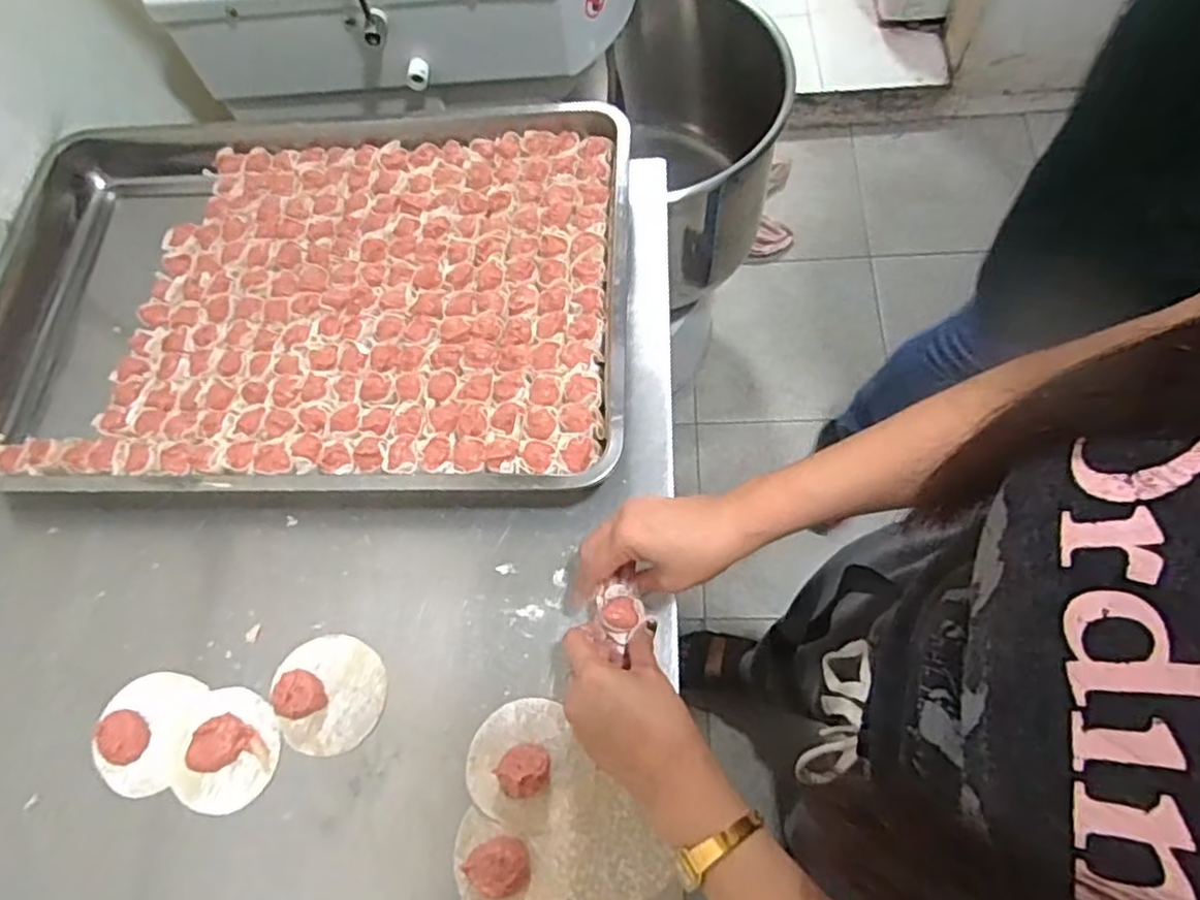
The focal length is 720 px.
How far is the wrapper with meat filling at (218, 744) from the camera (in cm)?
51.5
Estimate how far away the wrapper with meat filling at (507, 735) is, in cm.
49.0
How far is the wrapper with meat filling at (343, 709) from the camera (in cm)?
52.4
